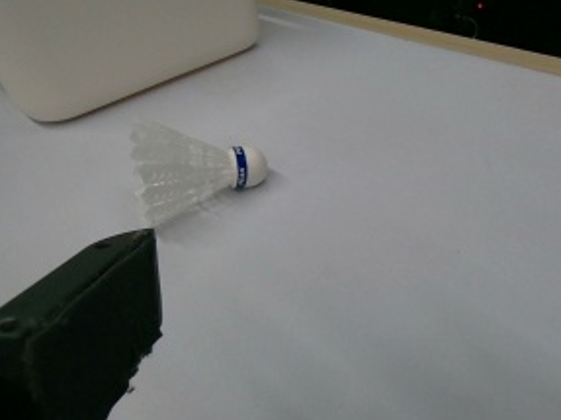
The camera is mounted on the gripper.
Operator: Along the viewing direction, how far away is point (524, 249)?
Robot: Roughly 20.5 cm.
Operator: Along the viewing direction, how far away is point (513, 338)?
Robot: Roughly 17.0 cm.
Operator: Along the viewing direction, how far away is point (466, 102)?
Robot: Roughly 32.2 cm.
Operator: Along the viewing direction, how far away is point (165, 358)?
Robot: Roughly 19.3 cm.
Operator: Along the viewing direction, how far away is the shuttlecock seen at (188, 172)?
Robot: Roughly 25.6 cm.
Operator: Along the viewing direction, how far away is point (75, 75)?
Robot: Roughly 35.2 cm.
